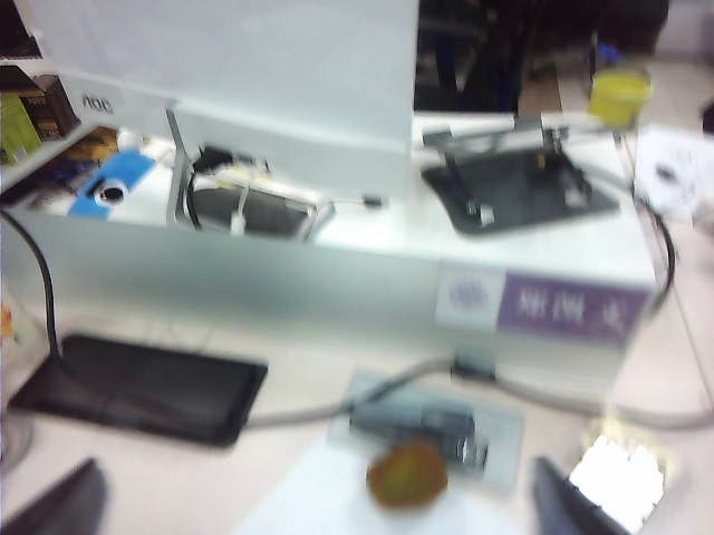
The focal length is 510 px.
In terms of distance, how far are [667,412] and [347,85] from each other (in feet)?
1.54

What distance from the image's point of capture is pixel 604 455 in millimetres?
476

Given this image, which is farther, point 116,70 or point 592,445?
point 116,70

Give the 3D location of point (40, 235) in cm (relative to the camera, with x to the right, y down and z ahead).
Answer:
(-36.1, -3.4, 57.1)

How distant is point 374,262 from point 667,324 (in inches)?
15.18

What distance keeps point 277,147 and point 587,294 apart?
37.2 centimetres

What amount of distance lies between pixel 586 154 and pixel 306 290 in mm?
527

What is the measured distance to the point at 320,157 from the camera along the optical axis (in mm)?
583

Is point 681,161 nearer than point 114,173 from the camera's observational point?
No

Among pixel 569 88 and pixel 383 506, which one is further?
pixel 569 88

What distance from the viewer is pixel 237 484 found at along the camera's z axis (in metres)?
0.48

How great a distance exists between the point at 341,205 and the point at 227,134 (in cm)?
16.5

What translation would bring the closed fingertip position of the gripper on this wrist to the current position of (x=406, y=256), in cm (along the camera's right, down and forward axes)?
(4.9, -4.6, 37.3)

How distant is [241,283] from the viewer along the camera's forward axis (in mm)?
559

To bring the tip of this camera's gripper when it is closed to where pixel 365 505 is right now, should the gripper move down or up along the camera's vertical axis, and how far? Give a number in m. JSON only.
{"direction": "down", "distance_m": 0.180}

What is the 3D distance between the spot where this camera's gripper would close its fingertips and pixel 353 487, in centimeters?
41.4

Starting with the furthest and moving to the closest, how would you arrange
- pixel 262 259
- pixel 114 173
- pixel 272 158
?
pixel 114 173, pixel 272 158, pixel 262 259

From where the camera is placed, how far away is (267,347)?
0.61 metres

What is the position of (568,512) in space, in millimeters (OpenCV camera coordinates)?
(33, 39, 82)

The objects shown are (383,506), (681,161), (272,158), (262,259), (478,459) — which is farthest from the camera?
(681,161)

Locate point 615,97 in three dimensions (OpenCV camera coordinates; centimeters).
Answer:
(50.8, -34.0, 102.9)

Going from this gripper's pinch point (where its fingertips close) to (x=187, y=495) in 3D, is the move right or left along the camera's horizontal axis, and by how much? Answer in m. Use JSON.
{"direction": "left", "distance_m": 0.154}

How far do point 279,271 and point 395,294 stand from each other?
0.407 feet

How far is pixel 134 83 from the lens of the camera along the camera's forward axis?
65.1 cm

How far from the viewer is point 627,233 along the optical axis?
1.979ft

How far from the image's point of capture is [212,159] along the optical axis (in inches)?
24.92

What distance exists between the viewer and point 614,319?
45.4 centimetres
